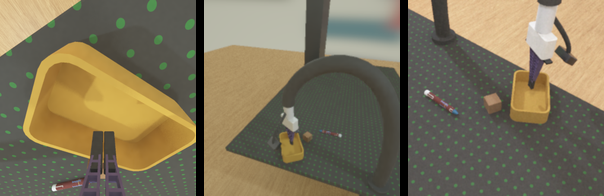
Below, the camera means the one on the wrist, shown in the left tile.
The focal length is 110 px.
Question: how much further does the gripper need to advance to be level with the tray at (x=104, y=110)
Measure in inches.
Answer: 1.7 in

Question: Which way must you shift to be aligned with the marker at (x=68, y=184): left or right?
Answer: left

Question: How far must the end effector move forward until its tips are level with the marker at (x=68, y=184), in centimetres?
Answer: 4.9 cm

